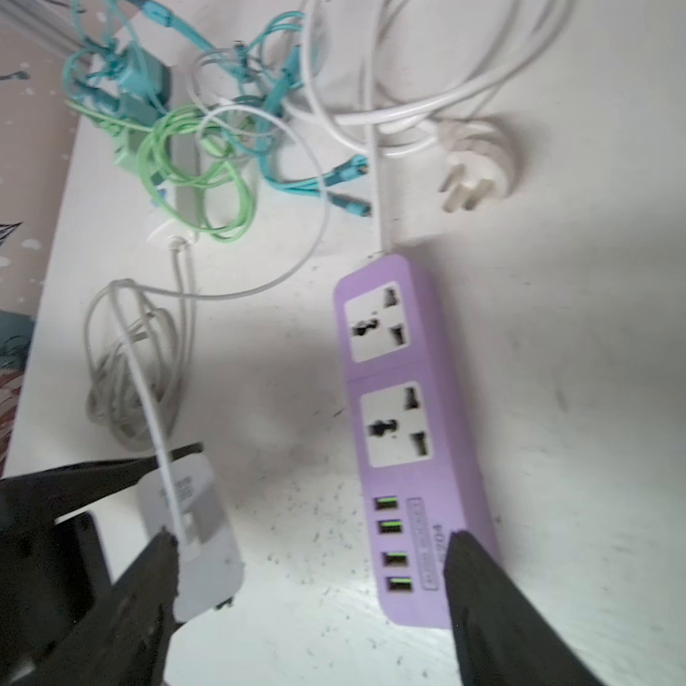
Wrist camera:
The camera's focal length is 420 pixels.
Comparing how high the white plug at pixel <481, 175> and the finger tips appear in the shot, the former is higher.
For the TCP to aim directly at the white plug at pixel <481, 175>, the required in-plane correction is 86 mm to the right and 52 mm up.
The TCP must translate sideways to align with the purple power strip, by 49 mm to the right.
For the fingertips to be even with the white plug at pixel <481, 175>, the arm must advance 149 mm.
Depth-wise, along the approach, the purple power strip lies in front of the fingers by 82 mm.
